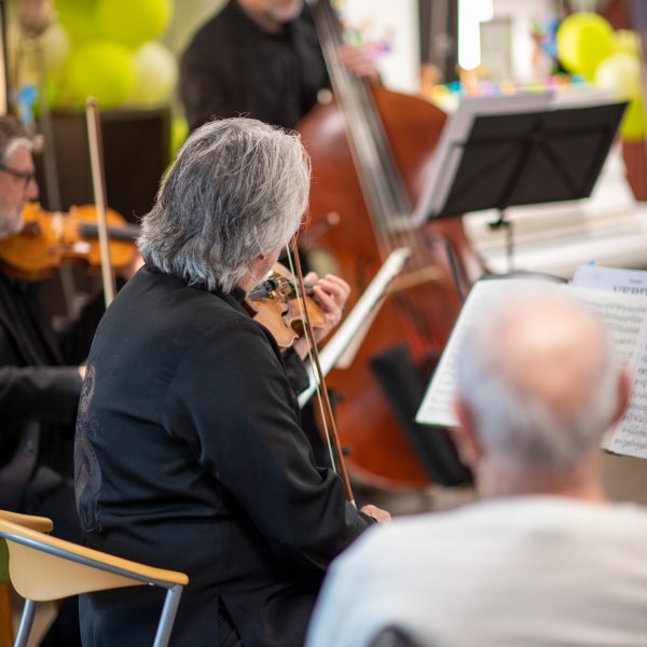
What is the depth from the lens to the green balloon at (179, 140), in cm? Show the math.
Edges: (174, 116), (173, 161)
True span parallel to the image plane ~ 20.2 cm
Span in pixels = sqrt((174 - 173)**2 + (161 - 116)**2) = 45 px
Focal length ~ 2150 px
Distance from the camera = focal length * true span / span in pixels = 2150 * 20.2 / 45 = 965.1 cm
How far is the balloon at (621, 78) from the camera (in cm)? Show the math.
Edges: (594, 76), (642, 76)
True span parallel to the image plane ~ 22.7 cm
Span in pixels = 642 - 594 = 48 px
Distance from the camera = focal length * true span / span in pixels = 2150 * 22.7 / 48 = 1016.8 cm
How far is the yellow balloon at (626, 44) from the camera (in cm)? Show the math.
Edges: (633, 30), (633, 55)
True span parallel to the image plane ~ 13.1 cm
Span in pixels = 55 - 30 = 25 px
Distance from the camera = focal length * true span / span in pixels = 2150 * 13.1 / 25 = 1126.6 cm
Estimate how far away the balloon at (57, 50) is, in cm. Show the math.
Edges: (52, 23), (59, 77)
True span parallel to the image plane ~ 21.1 cm
Span in pixels = sqrt((59 - 52)**2 + (77 - 23)**2) = 54 px
Distance from the camera = focal length * true span / span in pixels = 2150 * 21.1 / 54 = 840.1 cm
